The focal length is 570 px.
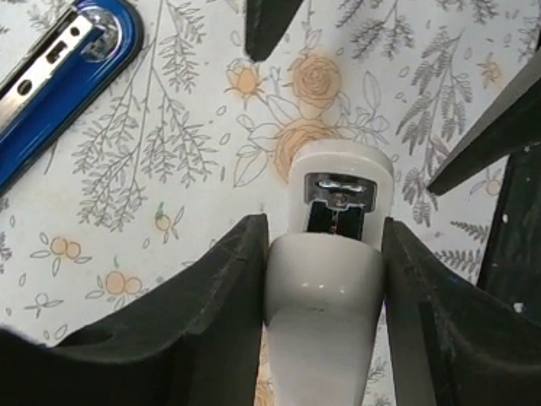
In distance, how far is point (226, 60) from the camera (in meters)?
0.307

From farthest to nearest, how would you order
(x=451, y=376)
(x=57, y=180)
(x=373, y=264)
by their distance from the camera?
(x=57, y=180), (x=373, y=264), (x=451, y=376)

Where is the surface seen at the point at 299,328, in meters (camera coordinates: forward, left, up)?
(0.134, -0.007, -0.029)

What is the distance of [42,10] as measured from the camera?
0.310 meters

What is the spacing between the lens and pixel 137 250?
1.063 feet

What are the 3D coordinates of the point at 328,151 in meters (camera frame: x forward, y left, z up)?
(0.153, -0.016, 0.014)

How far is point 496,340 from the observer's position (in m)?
0.069

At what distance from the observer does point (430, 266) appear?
0.344ft

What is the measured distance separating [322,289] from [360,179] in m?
0.040

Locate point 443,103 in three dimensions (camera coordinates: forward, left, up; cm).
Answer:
(30.3, -9.5, 5.5)

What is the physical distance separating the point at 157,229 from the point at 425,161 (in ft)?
0.499

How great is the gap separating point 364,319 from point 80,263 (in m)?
0.234

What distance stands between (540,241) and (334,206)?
0.685 ft

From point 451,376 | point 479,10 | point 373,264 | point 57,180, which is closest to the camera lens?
point 451,376

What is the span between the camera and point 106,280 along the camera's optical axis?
32.7 cm

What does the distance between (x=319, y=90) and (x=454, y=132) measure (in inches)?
3.07

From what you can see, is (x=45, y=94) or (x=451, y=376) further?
(x=45, y=94)

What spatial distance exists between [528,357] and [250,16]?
0.436 ft

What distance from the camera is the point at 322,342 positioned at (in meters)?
0.137

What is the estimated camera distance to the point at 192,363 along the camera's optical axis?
7.2cm

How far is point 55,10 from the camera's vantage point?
310mm

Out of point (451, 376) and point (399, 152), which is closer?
point (451, 376)

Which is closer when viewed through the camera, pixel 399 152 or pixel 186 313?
pixel 186 313
